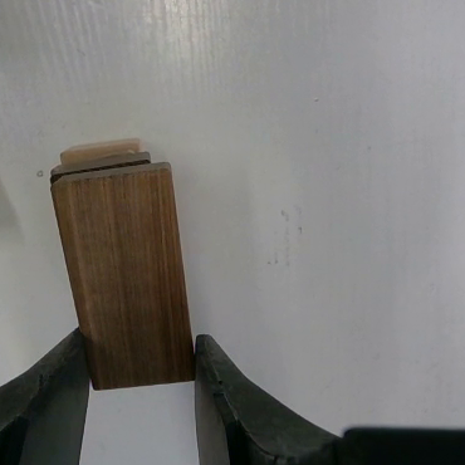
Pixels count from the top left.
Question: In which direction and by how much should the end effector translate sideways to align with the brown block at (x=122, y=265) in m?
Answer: Left by 0.004 m

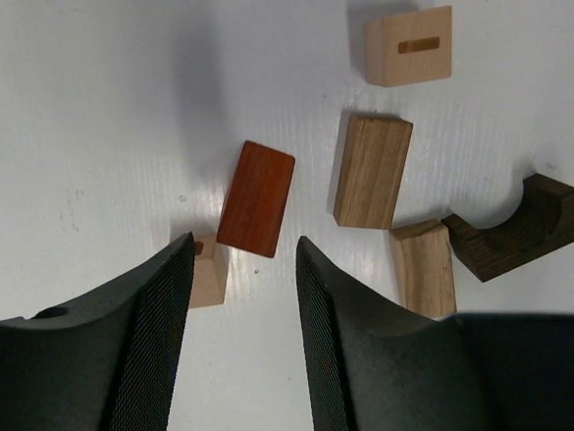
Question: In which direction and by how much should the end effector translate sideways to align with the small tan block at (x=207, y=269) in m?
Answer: Left by 0.021 m

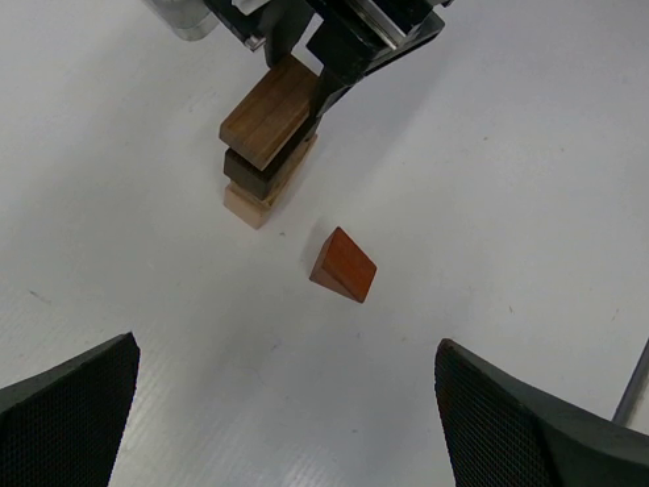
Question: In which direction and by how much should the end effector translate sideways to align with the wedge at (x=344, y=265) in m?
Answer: Right by 0.030 m

